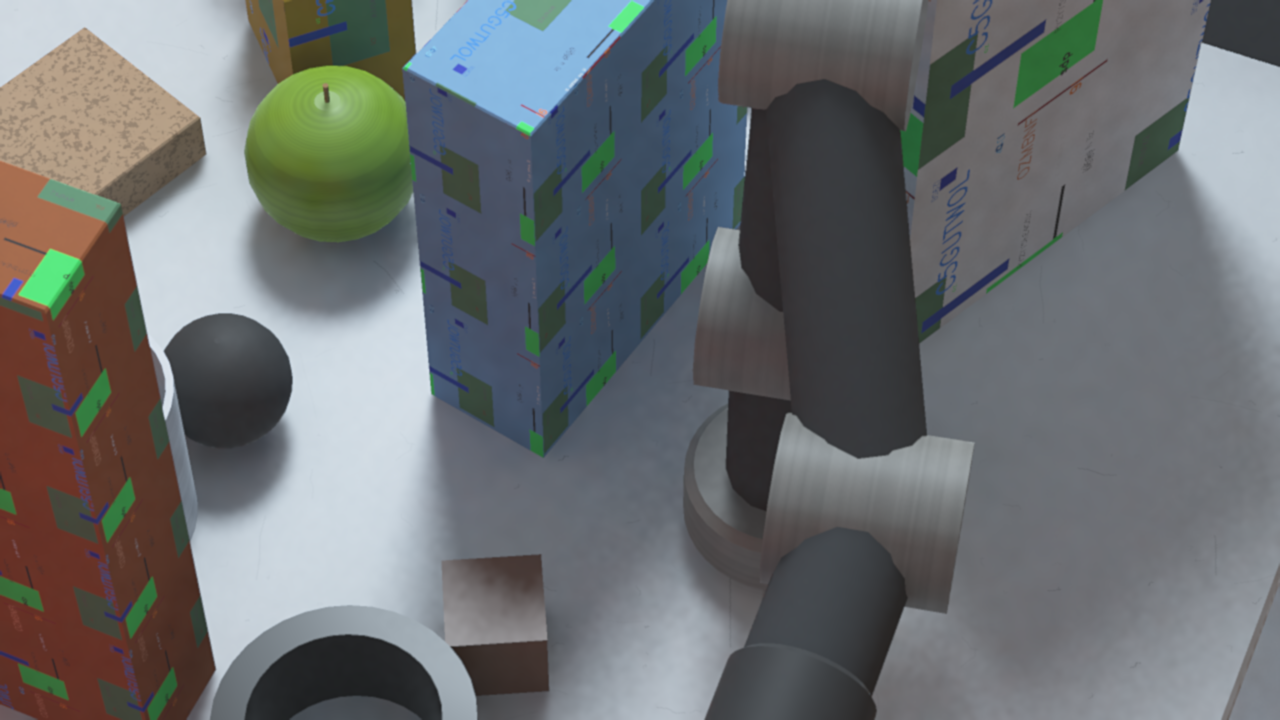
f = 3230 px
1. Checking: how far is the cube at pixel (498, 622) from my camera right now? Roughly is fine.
About 1.3m.
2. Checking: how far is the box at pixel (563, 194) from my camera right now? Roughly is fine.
About 1.2m.
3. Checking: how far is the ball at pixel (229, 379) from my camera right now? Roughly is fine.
About 1.3m.
